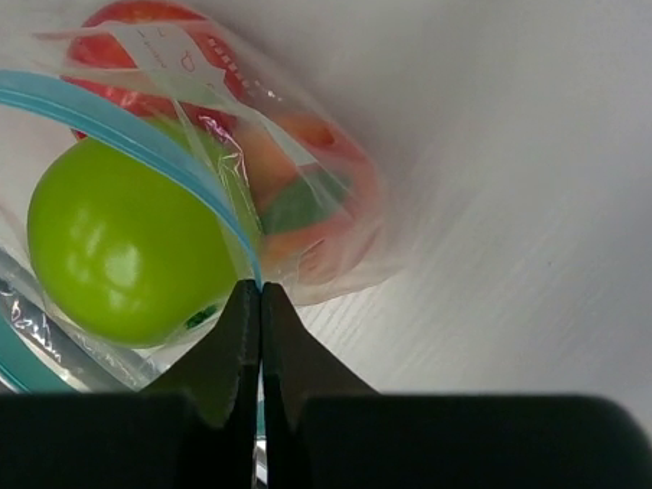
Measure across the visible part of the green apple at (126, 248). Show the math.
Physical span ≈ 5.8 cm
Opposite edges: (77, 323), (171, 181)
Span in the image = sqrt((171 - 77)^2 + (323 - 181)^2) = 170 px
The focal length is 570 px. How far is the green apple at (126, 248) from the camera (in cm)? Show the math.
Distance from the camera = focal length * physical span / span in the image = 570 * 5.8 / 170 = 19.4 cm
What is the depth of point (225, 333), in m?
0.103
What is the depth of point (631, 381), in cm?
26.5
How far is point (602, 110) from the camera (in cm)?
25.1
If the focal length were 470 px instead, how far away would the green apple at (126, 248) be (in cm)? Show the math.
Distance from the camera = focal length * physical span / span in the image = 470 * 5.8 / 170 = 16.0 cm
